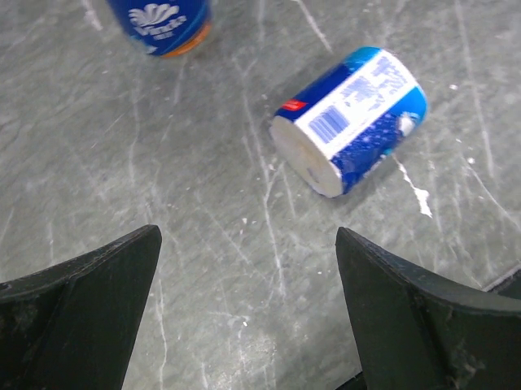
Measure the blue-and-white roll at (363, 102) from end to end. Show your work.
Physical size ≈ 14.2 cm
Endpoints: (294, 168), (403, 65)
Size in pixels = sqrt((403 - 294)^2 + (168 - 65)^2) = 150 px
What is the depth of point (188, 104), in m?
0.361
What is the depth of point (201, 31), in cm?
35.1
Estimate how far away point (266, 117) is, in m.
0.368
